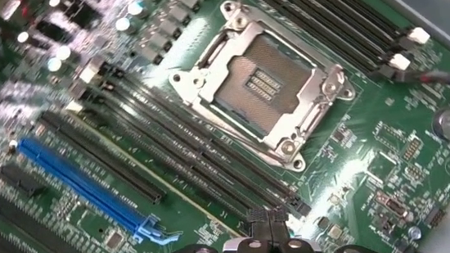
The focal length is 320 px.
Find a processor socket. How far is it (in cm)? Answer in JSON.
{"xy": [259, 84], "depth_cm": 20.6}
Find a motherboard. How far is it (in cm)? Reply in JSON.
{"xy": [177, 91], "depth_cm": 20.4}
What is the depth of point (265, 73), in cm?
20.5
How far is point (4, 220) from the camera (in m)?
0.202
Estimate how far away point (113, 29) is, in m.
0.206
